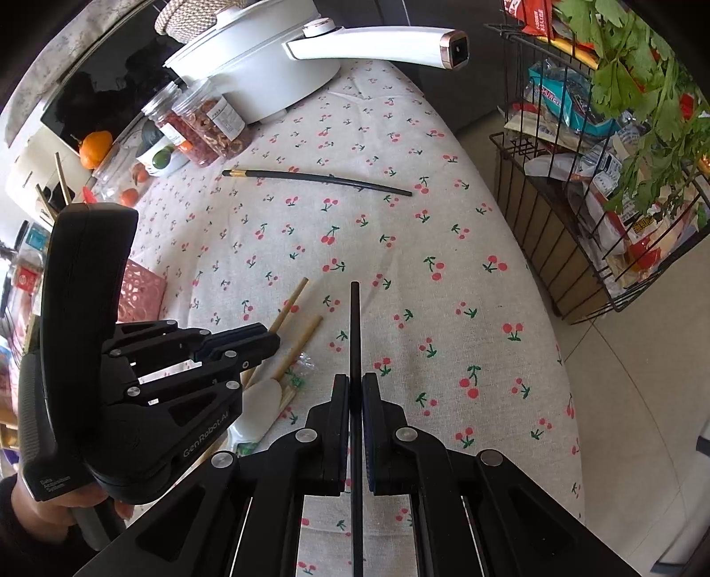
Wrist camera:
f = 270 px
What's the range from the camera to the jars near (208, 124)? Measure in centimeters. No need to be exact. 24 cm.
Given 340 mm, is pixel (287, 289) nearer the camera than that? Yes.
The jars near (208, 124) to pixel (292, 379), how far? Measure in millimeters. 318 mm.
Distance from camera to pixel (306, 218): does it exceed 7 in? Yes.
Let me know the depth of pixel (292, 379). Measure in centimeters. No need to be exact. 18 cm.
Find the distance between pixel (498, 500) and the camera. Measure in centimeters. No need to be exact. 5 cm.
